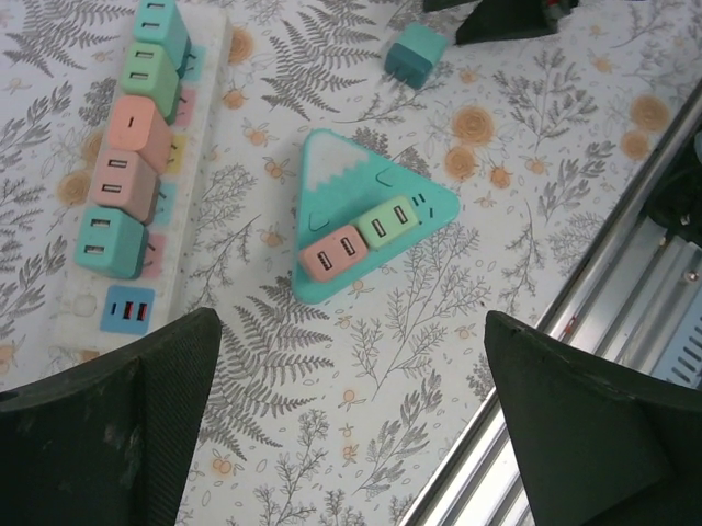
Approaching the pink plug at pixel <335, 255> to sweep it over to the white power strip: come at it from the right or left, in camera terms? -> Right
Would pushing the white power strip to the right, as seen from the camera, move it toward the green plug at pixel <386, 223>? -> Yes
